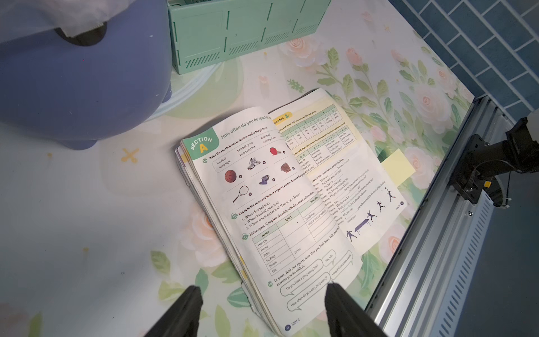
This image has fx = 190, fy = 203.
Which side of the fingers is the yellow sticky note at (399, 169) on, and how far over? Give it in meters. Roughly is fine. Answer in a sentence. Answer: The left/right displacement of the yellow sticky note at (399, 169) relative to the tool tip is 0.25 meters right.
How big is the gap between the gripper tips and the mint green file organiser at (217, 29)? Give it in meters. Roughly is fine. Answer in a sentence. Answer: The gap between the jaw tips and the mint green file organiser at (217, 29) is about 0.30 meters.
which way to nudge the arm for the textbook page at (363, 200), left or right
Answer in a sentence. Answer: Measured against the claw, the textbook page at (363, 200) lies right.
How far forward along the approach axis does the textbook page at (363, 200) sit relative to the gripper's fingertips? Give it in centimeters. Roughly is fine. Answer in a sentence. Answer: To be level with the textbook page at (363, 200), the gripper must still advance 20 centimeters.
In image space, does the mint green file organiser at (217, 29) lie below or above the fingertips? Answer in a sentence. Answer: The mint green file organiser at (217, 29) appears above the fingertips in the photo.
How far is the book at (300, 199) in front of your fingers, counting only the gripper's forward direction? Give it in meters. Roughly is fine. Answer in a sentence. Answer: For the fingertips to be even with the book at (300, 199), the arm must advance 0.16 meters.
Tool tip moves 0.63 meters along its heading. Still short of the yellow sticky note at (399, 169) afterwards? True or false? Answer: False.
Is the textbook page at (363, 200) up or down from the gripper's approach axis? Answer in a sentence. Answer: For pointing at the textbook page at (363, 200), the required vertical shift in the gripper's frame is down.
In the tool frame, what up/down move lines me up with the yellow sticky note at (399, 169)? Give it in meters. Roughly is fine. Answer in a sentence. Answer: For the arm to point straight at the yellow sticky note at (399, 169), its up/down shift in the tool frame is 0.07 meters down.
